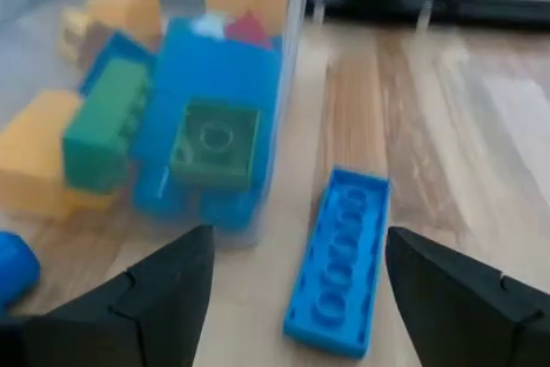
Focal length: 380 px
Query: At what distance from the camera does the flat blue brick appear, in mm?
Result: Depth: 171 mm.
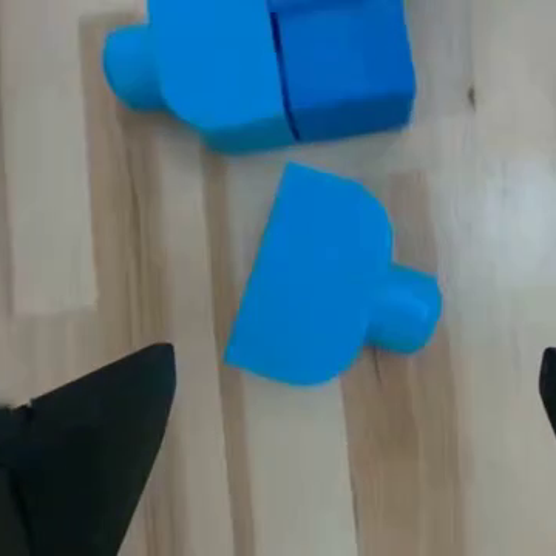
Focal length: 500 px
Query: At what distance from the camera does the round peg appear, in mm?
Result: Depth: 149 mm.
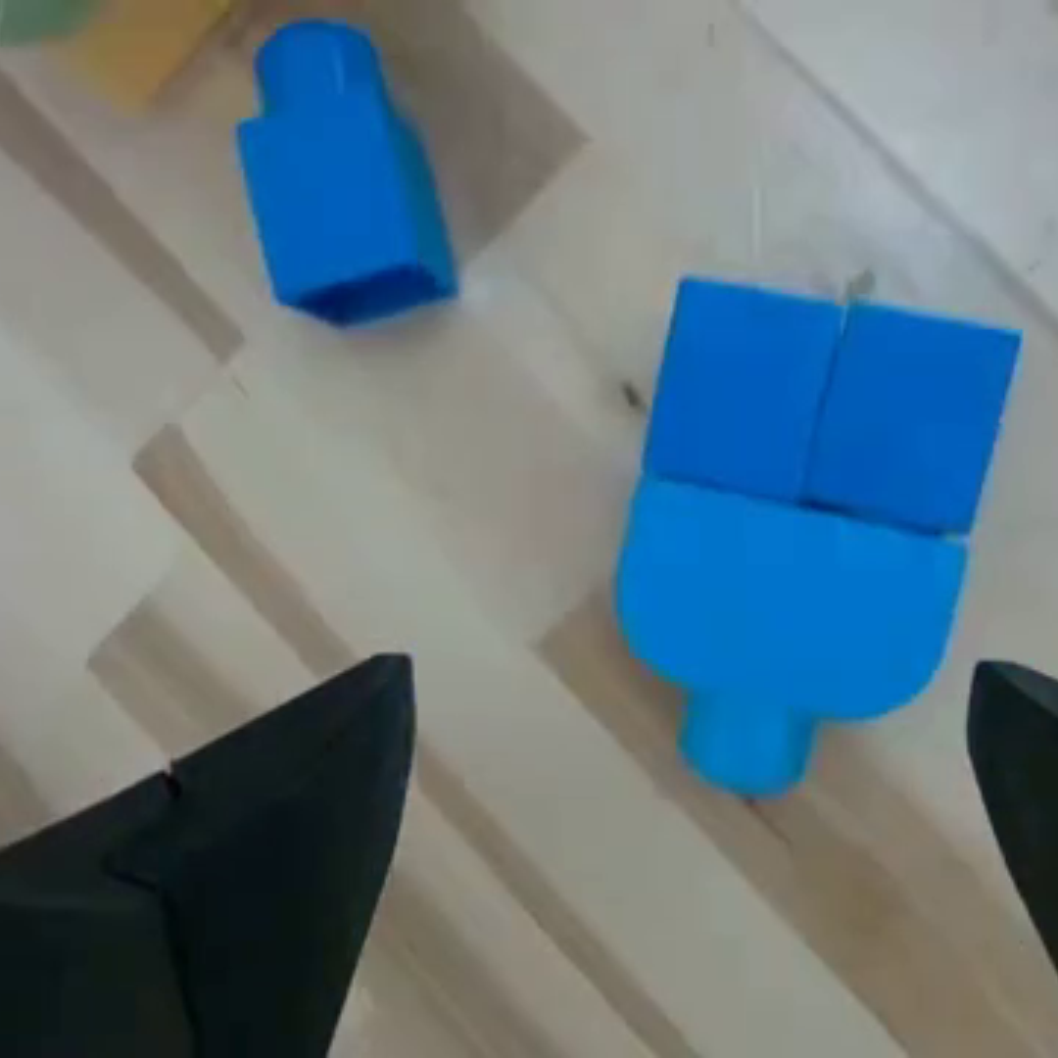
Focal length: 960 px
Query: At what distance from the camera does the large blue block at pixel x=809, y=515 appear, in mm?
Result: Depth: 176 mm.
